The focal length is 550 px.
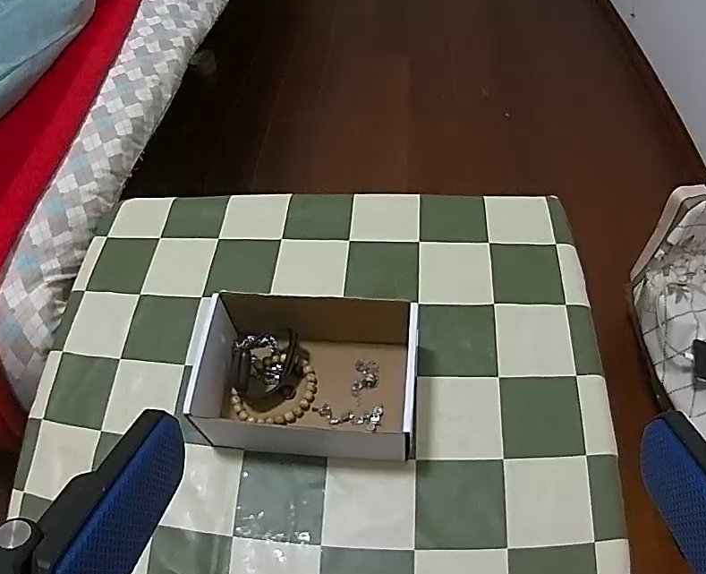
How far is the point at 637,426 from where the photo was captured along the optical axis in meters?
0.88

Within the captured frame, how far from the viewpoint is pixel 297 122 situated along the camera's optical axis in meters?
1.42

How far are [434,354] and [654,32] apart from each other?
1.41m

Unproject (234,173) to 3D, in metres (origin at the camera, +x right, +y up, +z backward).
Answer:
(-0.294, 0.275, -1.321)

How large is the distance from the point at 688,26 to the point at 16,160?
151.5cm

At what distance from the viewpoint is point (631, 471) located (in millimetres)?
833

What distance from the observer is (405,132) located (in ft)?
4.48

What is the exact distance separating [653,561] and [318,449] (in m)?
0.67

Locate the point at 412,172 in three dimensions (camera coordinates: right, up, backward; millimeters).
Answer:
(138, 270, -1283)

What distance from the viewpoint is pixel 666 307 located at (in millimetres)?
772

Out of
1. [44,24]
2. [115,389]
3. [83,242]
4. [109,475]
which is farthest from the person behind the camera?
[44,24]

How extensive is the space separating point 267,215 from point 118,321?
0.21m

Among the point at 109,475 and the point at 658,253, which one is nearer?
the point at 109,475

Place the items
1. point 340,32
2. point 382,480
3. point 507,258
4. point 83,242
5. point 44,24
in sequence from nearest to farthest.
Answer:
point 382,480 → point 507,258 → point 83,242 → point 44,24 → point 340,32

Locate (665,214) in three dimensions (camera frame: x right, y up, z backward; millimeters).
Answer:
(512, 116, -801)

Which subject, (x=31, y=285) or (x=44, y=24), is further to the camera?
(x=44, y=24)

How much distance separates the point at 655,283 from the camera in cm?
79.7

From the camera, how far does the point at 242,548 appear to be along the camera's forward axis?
1.377ft

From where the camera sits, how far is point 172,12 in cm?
95.5

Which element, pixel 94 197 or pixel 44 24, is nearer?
pixel 94 197

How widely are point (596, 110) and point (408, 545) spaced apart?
1.37 m

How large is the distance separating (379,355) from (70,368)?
0.33 metres

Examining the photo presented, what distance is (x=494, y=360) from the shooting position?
504 millimetres
